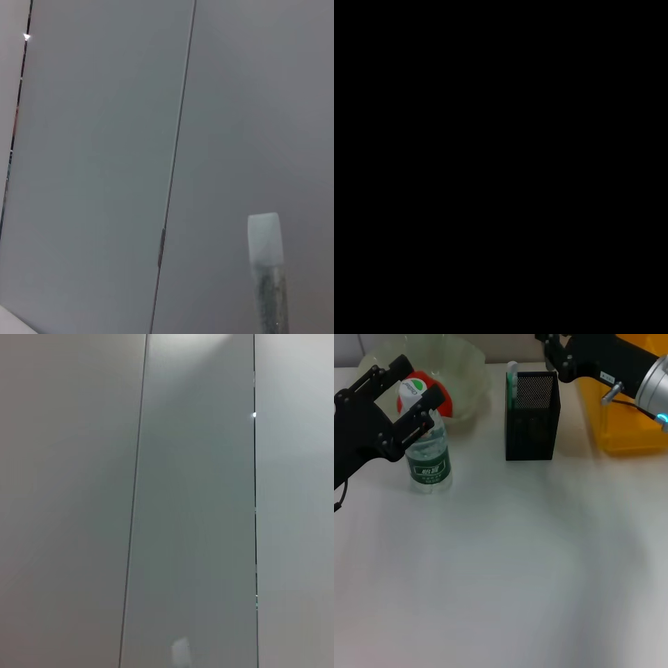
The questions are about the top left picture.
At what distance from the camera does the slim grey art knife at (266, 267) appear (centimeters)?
40.7 centimeters
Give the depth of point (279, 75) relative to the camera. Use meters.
0.422 meters
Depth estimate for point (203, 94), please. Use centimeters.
48.4 centimeters
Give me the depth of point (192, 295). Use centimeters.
47.1 centimeters
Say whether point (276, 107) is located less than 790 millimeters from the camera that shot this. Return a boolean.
True
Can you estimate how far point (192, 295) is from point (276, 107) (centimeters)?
22.4 centimeters
